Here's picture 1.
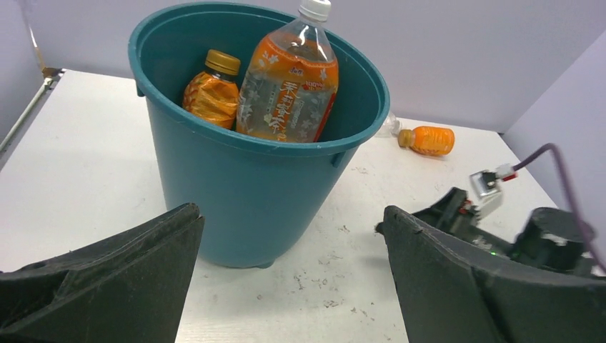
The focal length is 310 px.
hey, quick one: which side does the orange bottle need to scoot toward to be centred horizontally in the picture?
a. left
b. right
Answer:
a. left
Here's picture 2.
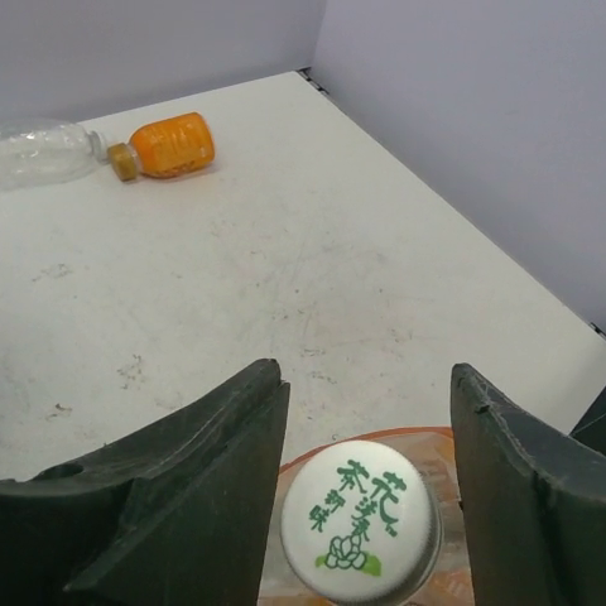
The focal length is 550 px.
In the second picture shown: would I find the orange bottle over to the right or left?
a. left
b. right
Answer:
a. left
